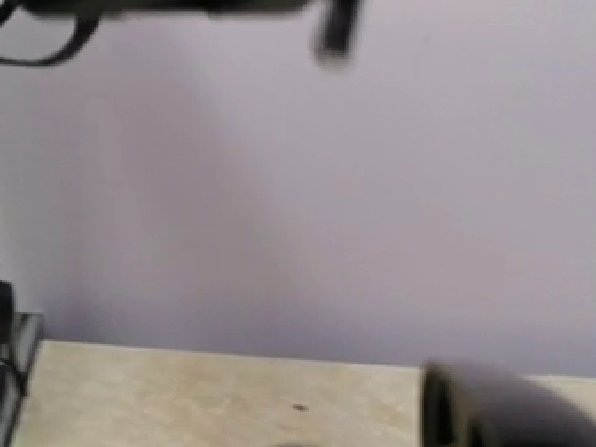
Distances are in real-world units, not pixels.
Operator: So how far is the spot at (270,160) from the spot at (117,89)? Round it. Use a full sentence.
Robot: The 3D distance between the spot at (270,160) and the spot at (117,89) comes to 15 centimeters.
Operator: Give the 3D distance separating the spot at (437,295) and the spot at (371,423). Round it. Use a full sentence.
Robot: As the crow flies, the spot at (437,295) to the spot at (371,423) is 19 centimeters.
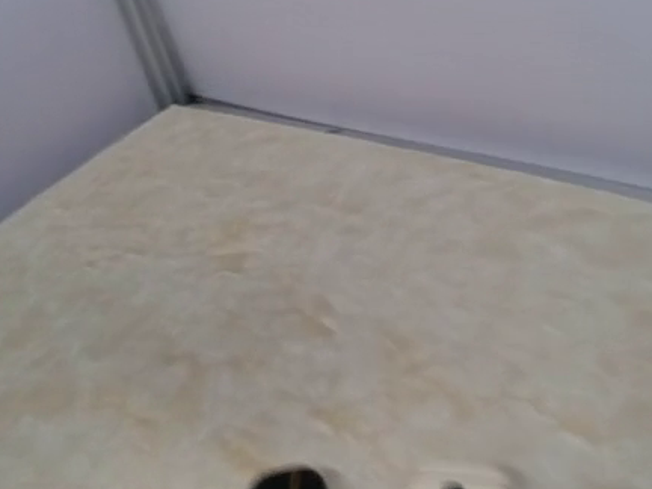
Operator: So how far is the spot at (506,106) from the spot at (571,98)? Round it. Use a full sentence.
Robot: The 3D distance between the spot at (506,106) and the spot at (571,98) comes to 7 centimeters.
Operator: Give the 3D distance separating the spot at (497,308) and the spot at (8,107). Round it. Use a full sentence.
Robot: As the crow flies, the spot at (497,308) to the spot at (8,107) is 62 centimeters.
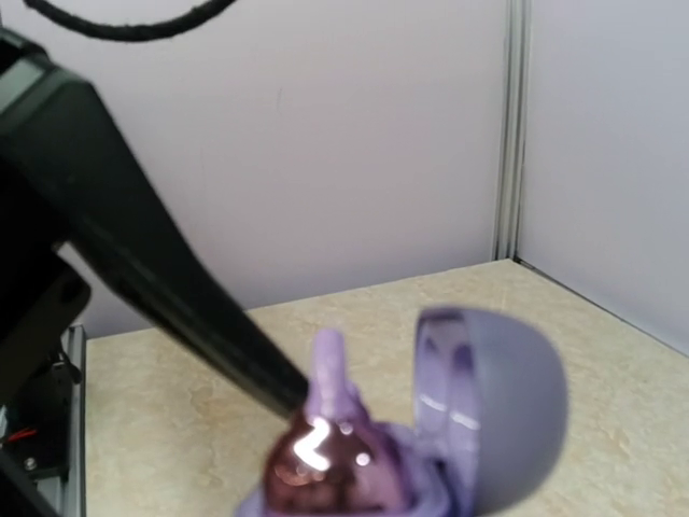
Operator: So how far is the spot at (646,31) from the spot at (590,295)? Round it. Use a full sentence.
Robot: The 3D distance between the spot at (646,31) and the spot at (590,295) comes to 41 centimeters.
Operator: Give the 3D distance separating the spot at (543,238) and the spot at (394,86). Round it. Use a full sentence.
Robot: As the crow flies, the spot at (543,238) to the spot at (394,86) is 37 centimeters.
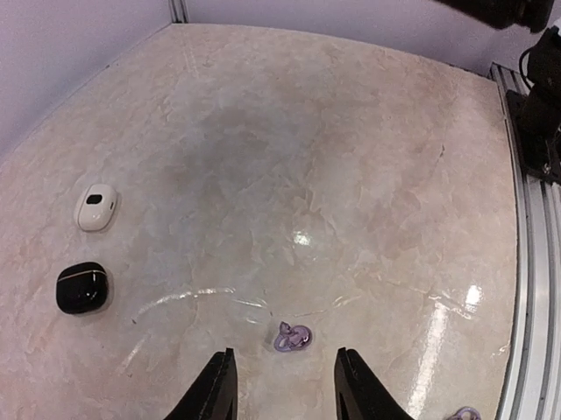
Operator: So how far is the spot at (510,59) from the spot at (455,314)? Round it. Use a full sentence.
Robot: The 3D distance between the spot at (510,59) and the spot at (455,314) comes to 54 centimeters.
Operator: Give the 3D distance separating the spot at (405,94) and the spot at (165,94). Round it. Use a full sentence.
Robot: As the crow flies, the spot at (405,94) to the spot at (165,94) is 35 centimeters.
